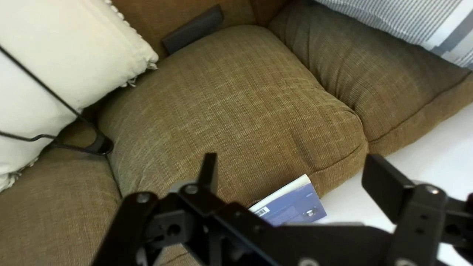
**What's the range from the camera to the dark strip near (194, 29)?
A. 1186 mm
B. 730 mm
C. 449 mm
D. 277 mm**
B

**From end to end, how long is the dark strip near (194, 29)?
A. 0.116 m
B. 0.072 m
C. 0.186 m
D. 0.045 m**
C

